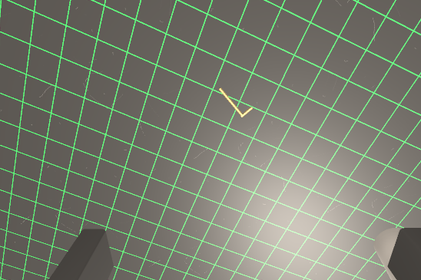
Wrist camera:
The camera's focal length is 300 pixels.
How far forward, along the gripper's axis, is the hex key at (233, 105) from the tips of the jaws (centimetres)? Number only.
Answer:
24.0
